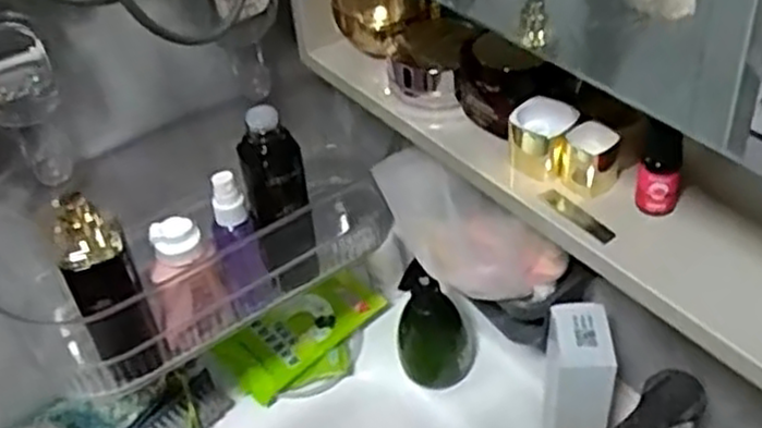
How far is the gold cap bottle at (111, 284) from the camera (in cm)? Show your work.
Endpoints: (69, 191), (138, 378)
Real span ≈ 13.0 cm
Apparent span = √((138 - 69)² + (378 - 191)²) = 199 px
Focal length ≈ 810 px
Depth = focal length × real span / apparent span = 810 × 13.0 / 199 = 52.9 cm
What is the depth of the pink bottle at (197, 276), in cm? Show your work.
Endpoints: (165, 218), (204, 343)
Real span ≈ 9.2 cm
Apparent span = √((204 - 165)² + (343 - 218)²) = 131 px
Depth = focal length × real span / apparent span = 810 × 9.2 / 131 = 56.9 cm
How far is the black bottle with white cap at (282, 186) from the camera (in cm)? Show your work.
Endpoints: (256, 105), (299, 287)
Real span ≈ 13.8 cm
Apparent span = √((299 - 256)² + (287 - 105)²) = 187 px
Depth = focal length × real span / apparent span = 810 × 13.8 / 187 = 59.8 cm
